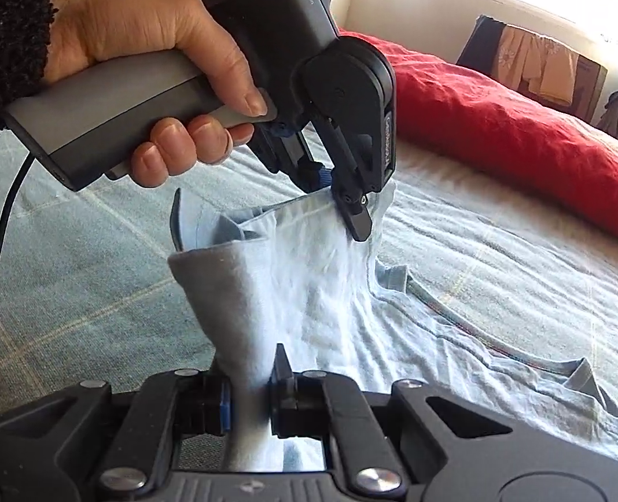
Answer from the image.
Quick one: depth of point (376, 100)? 7.5 inches
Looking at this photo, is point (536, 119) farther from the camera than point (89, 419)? yes
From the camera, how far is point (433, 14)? 87.3 inches
